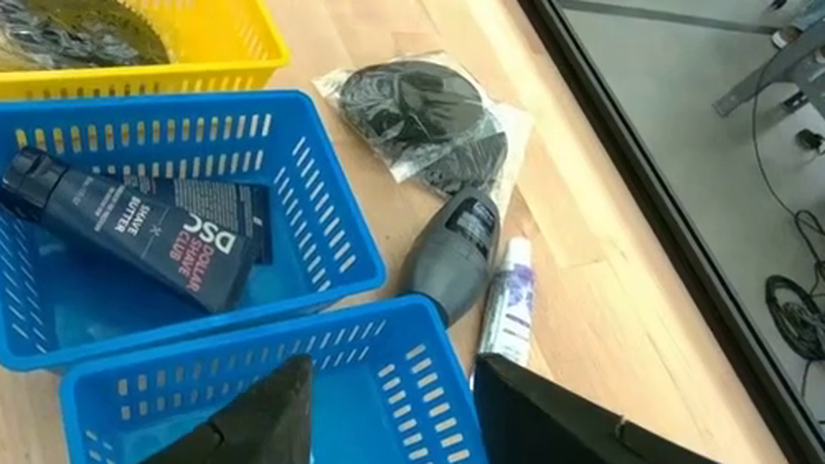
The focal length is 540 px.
### Measured only along the gripper's pointing direction, how far away from the fingertips is the blue basket at pixel (304, 198), in metres? Just the number.
0.179

### How big is the sideways gap from the hand to the blue basket at pixel (304, 198), and which way, in metres?
0.030 to the left

### How should the jaws travel relative to themselves to get to the dark tube at pixel (132, 228), in metres?
0.095 to the left, 0.001 up, 0.114 forward

